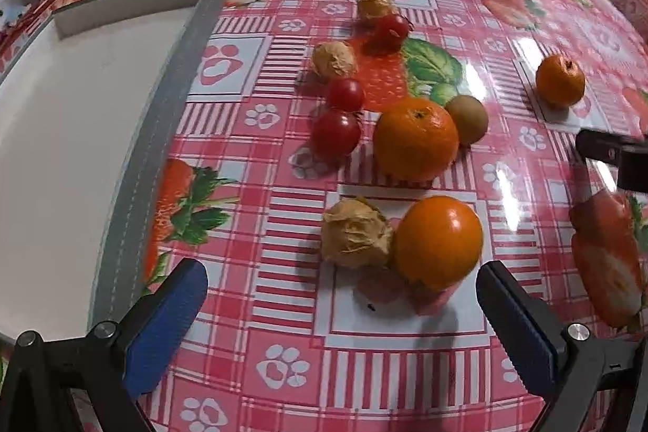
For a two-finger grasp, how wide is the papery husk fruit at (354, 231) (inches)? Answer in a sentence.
Width-wise, the papery husk fruit at (354, 231) comes in at 1.1 inches.

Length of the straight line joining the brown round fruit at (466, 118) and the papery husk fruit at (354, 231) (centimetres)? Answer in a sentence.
A straight line from the brown round fruit at (466, 118) to the papery husk fruit at (354, 231) would be 8.3 centimetres long.

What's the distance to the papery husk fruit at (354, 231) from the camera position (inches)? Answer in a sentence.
From the viewpoint of this photo, the papery husk fruit at (354, 231) is 4.6 inches away.

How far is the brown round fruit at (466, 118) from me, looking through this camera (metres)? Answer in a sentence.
The brown round fruit at (466, 118) lies at roughly 0.151 metres from the camera.

